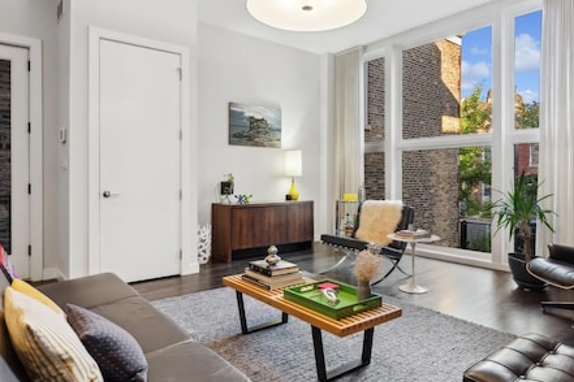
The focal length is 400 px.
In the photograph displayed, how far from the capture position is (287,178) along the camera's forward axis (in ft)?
20.8

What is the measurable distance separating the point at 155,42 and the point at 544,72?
4115mm

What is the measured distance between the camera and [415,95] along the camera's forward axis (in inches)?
227

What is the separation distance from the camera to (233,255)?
5.28 meters

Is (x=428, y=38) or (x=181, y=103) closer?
(x=181, y=103)

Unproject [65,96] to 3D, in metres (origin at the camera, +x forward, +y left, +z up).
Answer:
(3.99, 2.14, 0.92)

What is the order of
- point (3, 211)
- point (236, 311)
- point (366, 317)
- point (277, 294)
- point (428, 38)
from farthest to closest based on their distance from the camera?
point (428, 38) > point (3, 211) > point (236, 311) > point (277, 294) > point (366, 317)

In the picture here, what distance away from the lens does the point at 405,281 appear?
4.19 metres

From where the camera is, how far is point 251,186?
594cm

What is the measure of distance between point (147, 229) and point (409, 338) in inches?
111

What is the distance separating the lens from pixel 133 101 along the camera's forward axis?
414 centimetres

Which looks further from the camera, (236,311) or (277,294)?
(236,311)

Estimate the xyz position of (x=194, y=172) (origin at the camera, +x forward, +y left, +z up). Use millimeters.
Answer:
(4625, 1043, 220)

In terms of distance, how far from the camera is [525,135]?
4.46m

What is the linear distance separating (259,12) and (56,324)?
7.32 ft

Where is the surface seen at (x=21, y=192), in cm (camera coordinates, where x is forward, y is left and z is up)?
(427, 272, -1)

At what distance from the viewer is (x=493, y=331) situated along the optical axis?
283 centimetres

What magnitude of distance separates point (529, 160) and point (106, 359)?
4654 mm

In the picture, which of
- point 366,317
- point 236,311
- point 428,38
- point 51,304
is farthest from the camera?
point 428,38

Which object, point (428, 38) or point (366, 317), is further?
point (428, 38)

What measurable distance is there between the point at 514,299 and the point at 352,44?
4.34 meters

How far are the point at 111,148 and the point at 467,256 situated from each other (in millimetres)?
4378

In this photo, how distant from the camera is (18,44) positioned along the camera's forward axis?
4.17m
